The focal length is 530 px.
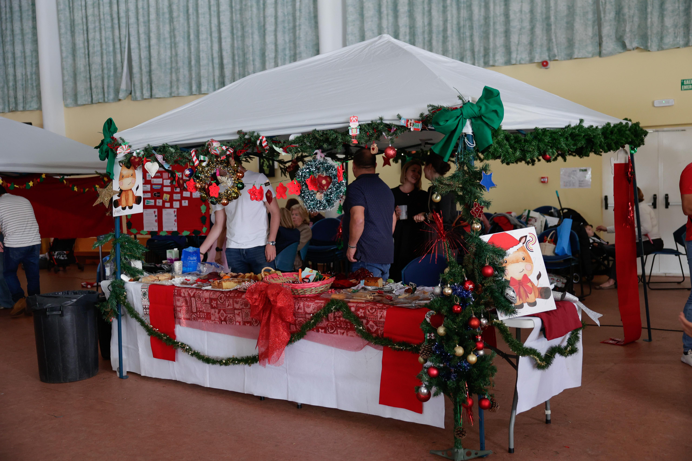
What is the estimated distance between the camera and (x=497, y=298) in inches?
102

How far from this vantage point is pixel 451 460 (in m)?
2.60

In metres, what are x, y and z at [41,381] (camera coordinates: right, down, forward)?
(-2.28, 1.13, 3.96)

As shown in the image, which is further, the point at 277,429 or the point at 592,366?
the point at 592,366

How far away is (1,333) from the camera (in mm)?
5402

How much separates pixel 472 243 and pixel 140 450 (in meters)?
2.06

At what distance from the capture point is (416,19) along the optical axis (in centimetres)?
845

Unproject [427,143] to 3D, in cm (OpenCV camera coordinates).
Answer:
(80, -85, 515)

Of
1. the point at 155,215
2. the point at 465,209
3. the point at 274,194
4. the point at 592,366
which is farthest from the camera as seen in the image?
the point at 155,215

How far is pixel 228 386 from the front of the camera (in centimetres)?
354

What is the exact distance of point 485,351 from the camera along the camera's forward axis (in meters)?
4.38

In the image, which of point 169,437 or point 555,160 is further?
point 555,160

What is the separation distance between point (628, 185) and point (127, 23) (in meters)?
9.36

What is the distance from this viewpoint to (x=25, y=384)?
154 inches

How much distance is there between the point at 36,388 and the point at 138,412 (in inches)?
40.9

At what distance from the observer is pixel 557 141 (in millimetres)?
3234

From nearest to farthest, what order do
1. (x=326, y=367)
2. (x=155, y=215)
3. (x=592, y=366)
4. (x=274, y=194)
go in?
(x=326, y=367) → (x=592, y=366) → (x=274, y=194) → (x=155, y=215)

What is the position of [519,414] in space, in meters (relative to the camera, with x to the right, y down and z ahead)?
(1.05, 1.11, 3.19)

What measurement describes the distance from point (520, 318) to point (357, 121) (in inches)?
54.4

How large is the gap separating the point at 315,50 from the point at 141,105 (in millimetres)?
3627

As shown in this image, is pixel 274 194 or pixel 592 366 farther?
pixel 274 194

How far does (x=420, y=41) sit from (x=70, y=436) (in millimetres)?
7428

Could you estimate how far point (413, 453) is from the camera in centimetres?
269
